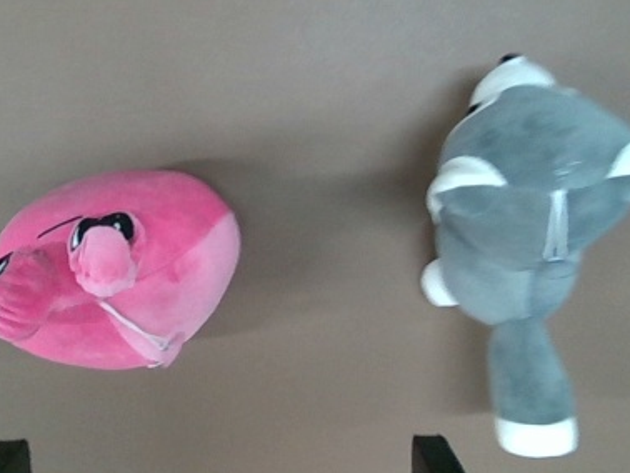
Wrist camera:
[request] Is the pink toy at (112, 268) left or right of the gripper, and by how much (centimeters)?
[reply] left 7.3
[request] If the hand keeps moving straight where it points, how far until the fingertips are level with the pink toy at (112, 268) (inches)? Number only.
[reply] 7.9
